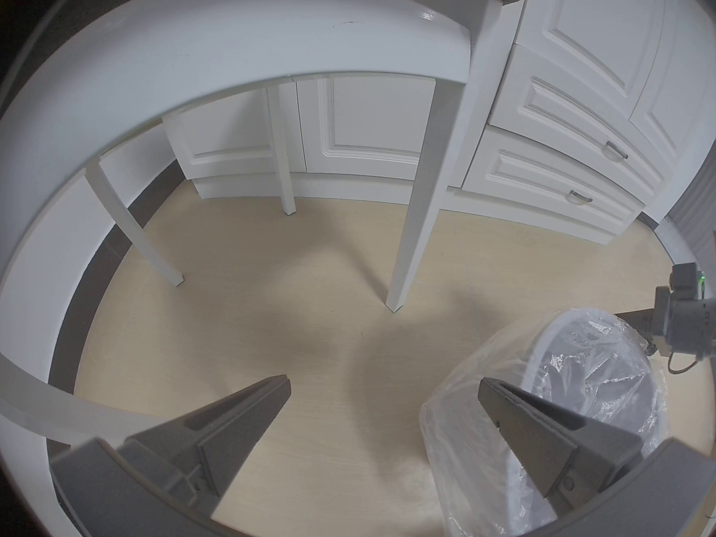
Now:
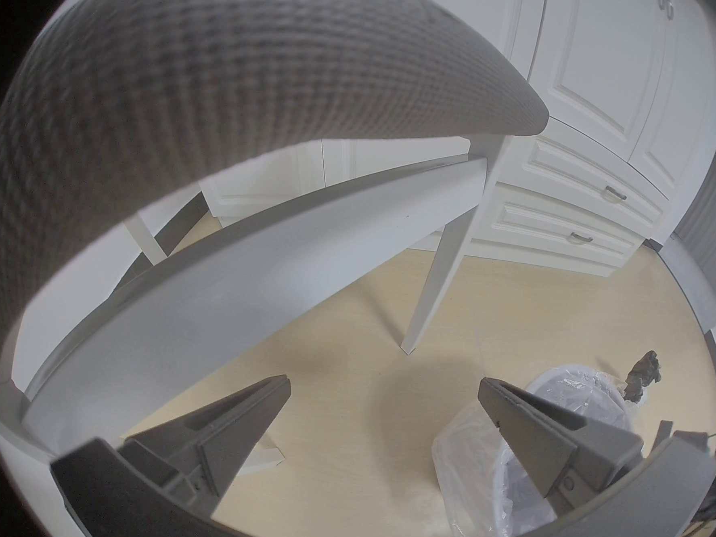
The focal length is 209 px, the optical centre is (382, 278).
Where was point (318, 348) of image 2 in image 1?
[293, 307]
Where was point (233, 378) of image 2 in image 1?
[203, 345]
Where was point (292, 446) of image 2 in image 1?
hidden
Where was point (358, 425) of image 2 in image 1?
[337, 392]
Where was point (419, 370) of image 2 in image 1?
[406, 329]
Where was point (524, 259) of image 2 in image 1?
[520, 217]
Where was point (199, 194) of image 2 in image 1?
[174, 162]
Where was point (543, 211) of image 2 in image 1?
[541, 163]
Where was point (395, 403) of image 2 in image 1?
[379, 366]
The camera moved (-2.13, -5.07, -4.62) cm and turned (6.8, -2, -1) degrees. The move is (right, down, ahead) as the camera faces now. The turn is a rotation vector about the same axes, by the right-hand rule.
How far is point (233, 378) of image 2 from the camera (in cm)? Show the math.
Match in image 1: (203, 345)
Lens distortion: too large to triangulate
Depth ≈ 34.8 cm
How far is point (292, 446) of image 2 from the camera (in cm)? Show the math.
Match in image 1: hidden, so can't triangulate
Depth ≈ 28.8 cm
